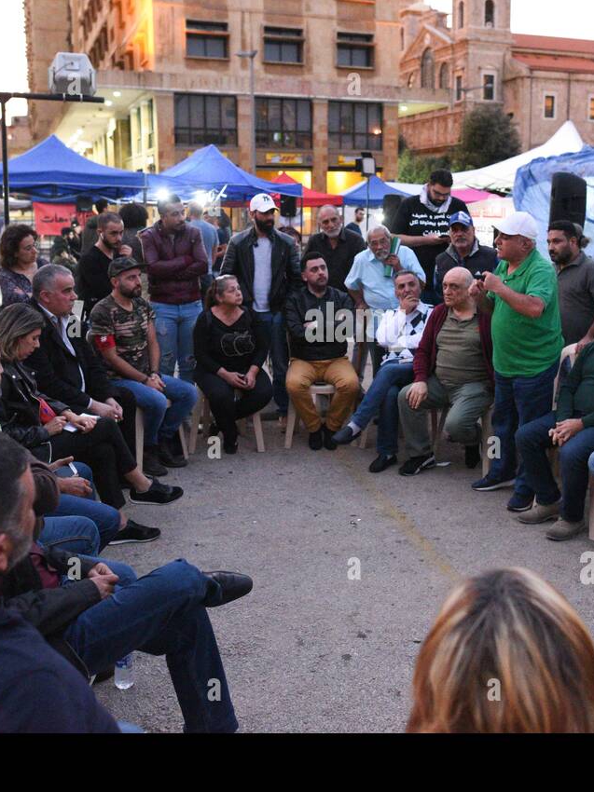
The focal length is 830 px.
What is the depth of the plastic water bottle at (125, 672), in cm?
340.2
